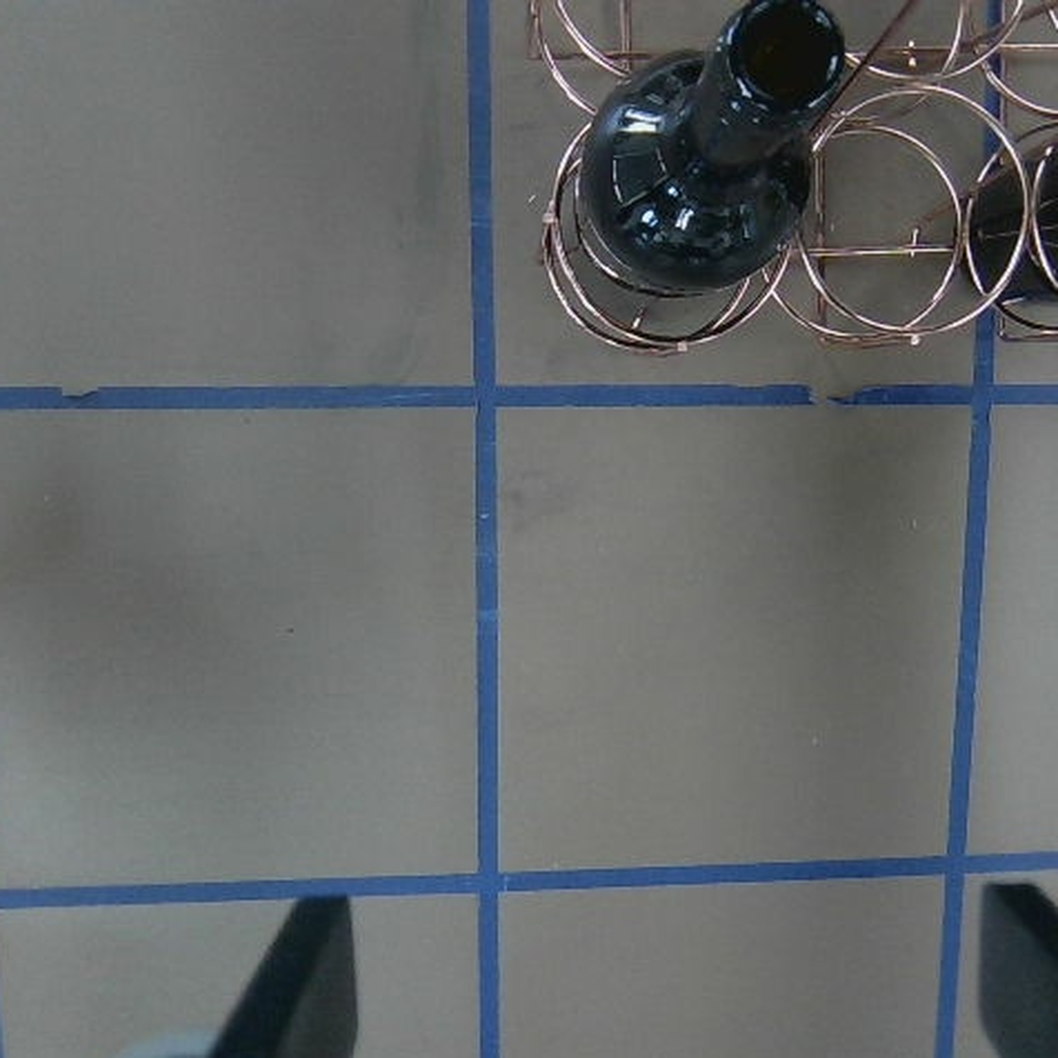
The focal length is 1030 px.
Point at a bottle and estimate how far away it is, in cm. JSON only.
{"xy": [694, 178], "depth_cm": 28.4}
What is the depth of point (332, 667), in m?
0.487
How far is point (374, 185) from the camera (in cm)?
45.7
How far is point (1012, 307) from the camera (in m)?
0.468
